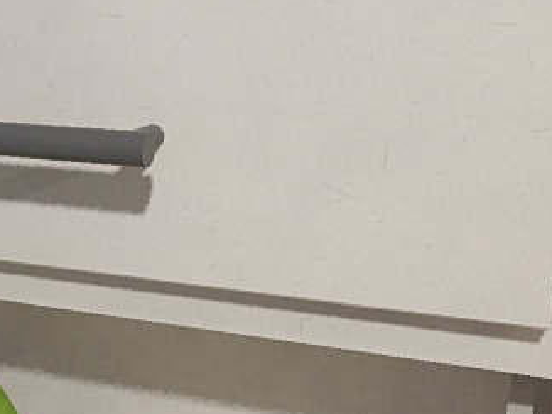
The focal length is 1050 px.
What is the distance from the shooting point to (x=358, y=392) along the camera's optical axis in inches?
17.83

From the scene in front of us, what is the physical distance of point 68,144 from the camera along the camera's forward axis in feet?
1.044

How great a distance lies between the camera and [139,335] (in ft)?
1.556

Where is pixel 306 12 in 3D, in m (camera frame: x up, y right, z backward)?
(0.059, 0.009, -0.329)

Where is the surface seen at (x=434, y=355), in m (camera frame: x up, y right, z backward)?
(-0.048, 0.050, -0.351)

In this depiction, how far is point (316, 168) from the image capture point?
33.7 centimetres

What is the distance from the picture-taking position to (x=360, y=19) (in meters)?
0.325

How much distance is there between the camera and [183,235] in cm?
35.2

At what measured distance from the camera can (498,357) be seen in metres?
0.346

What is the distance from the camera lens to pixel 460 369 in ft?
1.445

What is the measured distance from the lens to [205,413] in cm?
47.3
